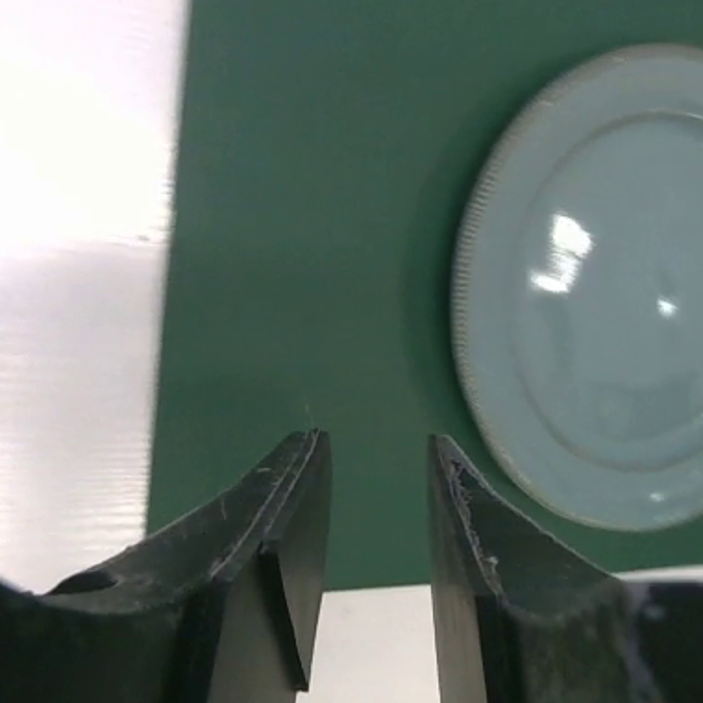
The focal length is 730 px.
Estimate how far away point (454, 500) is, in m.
0.102
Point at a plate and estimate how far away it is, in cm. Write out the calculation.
Location: (646, 272)
Opposite edges: (645, 47), (645, 530)
Size in pixels = 530 - 47 = 483 px
True size: about 21.5 cm
Depth = focal length * true size / size in pixels = 730 * 21.5 / 483 = 32.5 cm
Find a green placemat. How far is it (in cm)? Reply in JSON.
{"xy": [367, 50], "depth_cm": 27.5}
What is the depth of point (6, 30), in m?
0.232
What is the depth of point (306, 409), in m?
0.288
